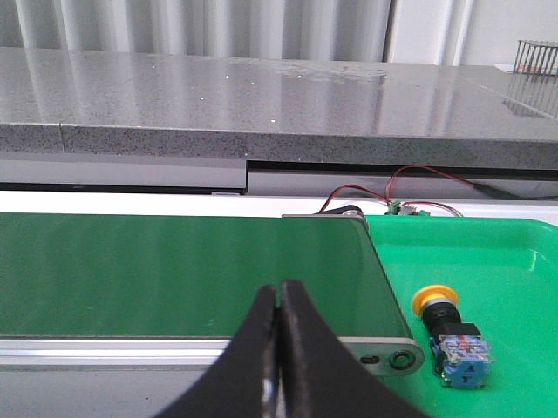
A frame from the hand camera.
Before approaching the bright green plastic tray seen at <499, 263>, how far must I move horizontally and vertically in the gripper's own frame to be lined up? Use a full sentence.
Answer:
The in-plane displacement from the gripper axis to the bright green plastic tray seen at <499, 263> amounts to 22.0 centimetres right and 13.9 centimetres down.
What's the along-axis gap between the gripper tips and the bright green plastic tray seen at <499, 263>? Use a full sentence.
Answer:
In the pointing direction, the distance still to close between the jaws and the bright green plastic tray seen at <499, 263> is 27.8 centimetres.
